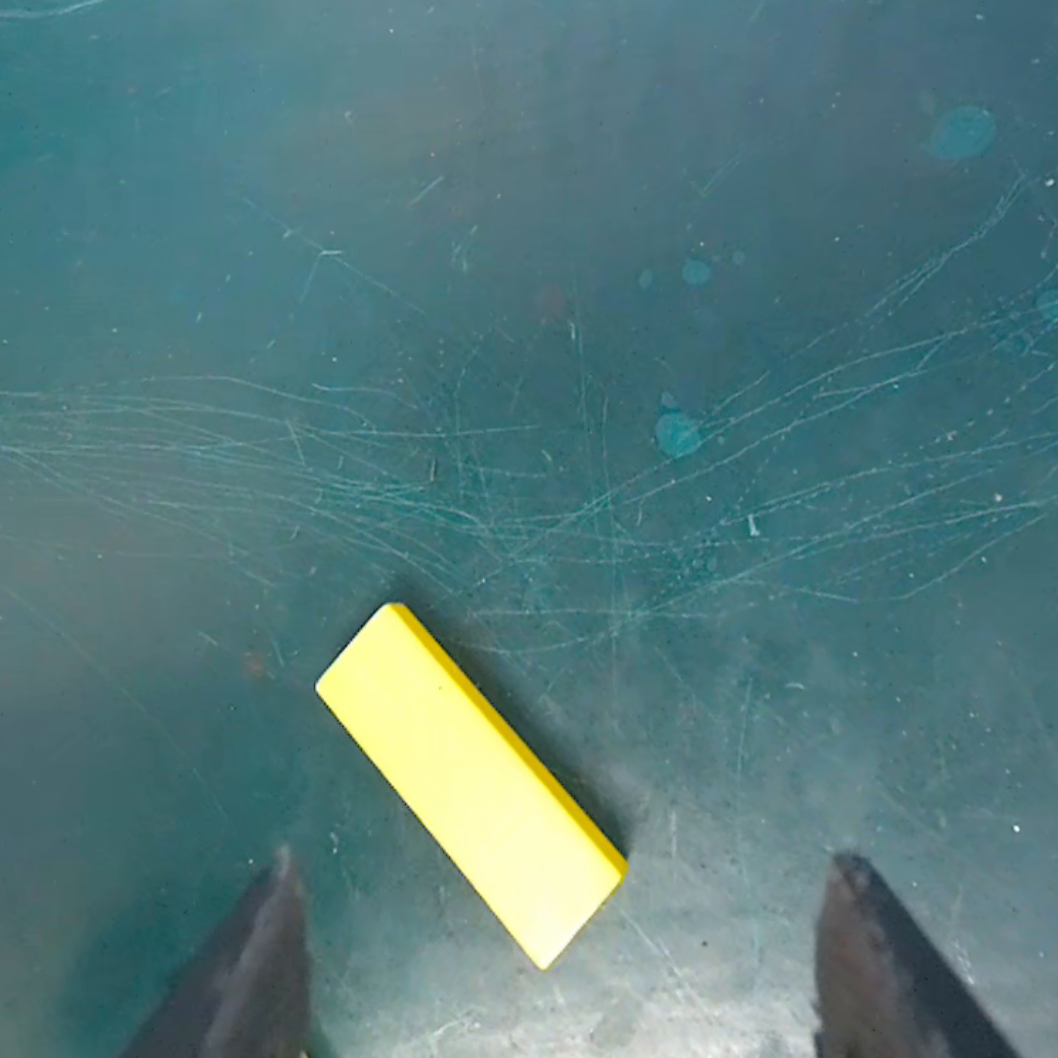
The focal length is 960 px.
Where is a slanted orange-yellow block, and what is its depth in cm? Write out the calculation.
Location: (432, 733)
Opposite edges: (350, 644), (587, 920)
Apparent span = √((587 - 350)² + (920 - 644)²) = 364 px
Physical span ≈ 9.2 cm
Distance from the camera = focal length × physical span / apparent span = 960 × 9.2 / 364 = 24.3 cm
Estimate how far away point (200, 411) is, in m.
0.31
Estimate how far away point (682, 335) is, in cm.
28.5
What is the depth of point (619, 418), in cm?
28.3
